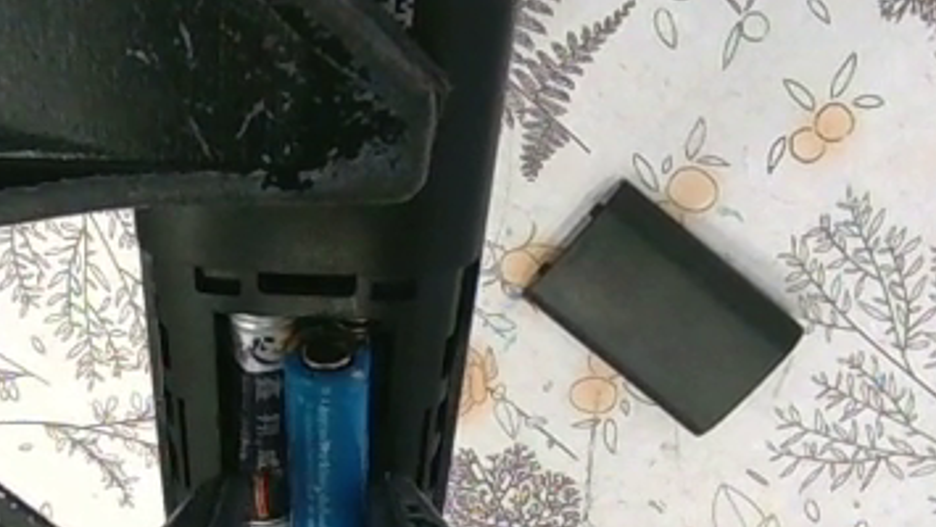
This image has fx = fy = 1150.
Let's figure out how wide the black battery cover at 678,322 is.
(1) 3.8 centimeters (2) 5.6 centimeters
1
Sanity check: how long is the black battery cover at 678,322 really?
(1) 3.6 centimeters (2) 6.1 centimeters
2
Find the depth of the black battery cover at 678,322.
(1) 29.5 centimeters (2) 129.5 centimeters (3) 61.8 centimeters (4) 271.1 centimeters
1
